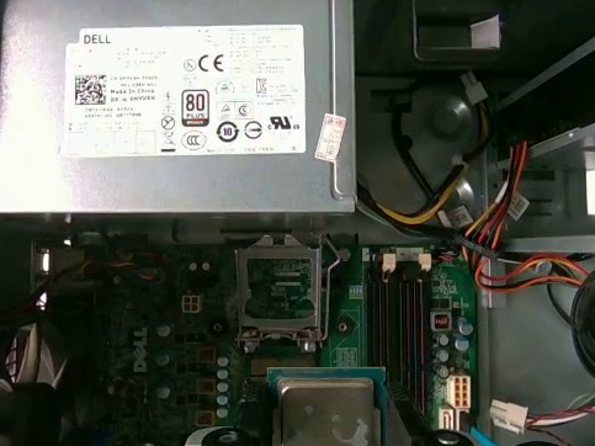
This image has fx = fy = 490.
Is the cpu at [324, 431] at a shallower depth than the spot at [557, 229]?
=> Yes.
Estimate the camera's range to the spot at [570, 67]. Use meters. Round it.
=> It's about 0.23 meters away.
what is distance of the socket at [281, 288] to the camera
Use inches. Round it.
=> 11 inches, roughly.
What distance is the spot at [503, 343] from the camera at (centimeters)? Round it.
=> That's 31 centimeters.
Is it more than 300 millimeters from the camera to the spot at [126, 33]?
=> No.
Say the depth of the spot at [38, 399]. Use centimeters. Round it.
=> Around 19 centimeters.
